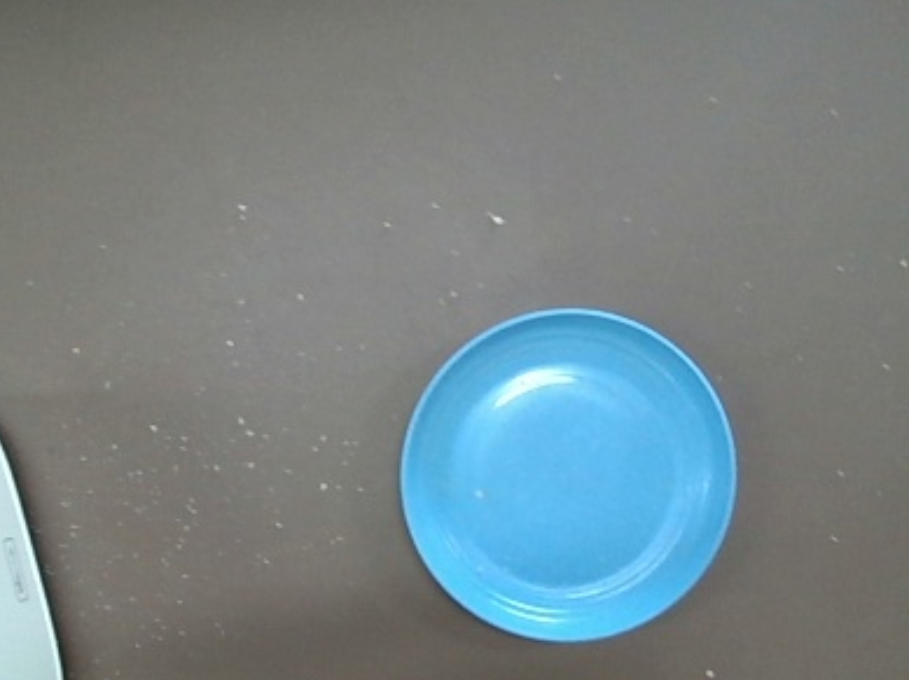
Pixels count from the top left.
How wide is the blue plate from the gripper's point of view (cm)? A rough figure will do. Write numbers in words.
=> twenty centimetres
